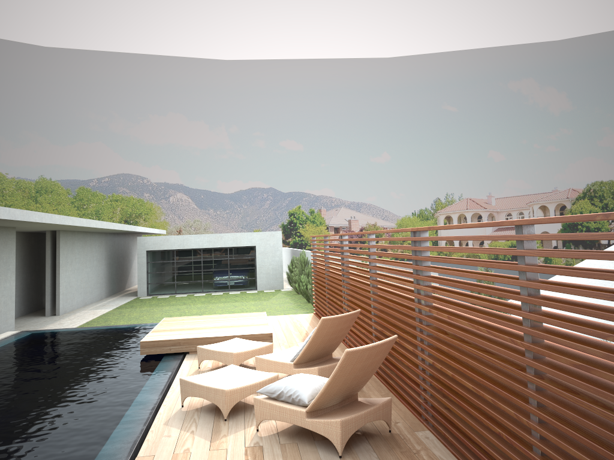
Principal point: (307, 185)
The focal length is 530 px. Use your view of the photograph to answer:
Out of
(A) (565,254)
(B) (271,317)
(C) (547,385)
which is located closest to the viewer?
(A) (565,254)

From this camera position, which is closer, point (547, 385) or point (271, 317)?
point (547, 385)

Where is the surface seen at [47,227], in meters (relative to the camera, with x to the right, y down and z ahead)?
(-8.07, 1.32, 16.45)

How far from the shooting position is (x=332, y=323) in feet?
19.3

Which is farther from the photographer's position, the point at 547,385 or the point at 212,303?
the point at 212,303

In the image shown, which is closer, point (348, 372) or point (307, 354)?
point (348, 372)

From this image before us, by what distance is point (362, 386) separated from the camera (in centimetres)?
469

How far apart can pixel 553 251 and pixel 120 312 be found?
18317mm

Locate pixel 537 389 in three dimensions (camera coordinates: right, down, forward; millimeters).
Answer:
(1268, 1121, 2915)

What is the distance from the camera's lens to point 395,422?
4.77 m

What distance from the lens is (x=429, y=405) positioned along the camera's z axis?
4589 mm

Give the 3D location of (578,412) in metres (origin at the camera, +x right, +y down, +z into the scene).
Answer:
(1.30, 1.09, 2.54)

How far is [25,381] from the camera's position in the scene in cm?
683

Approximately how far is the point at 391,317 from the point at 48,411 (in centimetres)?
374

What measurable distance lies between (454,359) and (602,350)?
1.84 meters

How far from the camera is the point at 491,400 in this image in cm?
336

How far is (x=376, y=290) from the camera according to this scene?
6198mm

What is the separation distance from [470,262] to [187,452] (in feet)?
8.98

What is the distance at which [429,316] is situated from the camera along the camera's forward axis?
4573mm

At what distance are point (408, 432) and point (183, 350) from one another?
4.50 metres

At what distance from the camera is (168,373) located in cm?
697

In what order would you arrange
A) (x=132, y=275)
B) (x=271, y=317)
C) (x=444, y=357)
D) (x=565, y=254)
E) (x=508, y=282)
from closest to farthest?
(x=565, y=254) → (x=508, y=282) → (x=444, y=357) → (x=271, y=317) → (x=132, y=275)

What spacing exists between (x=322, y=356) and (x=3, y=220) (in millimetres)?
8753
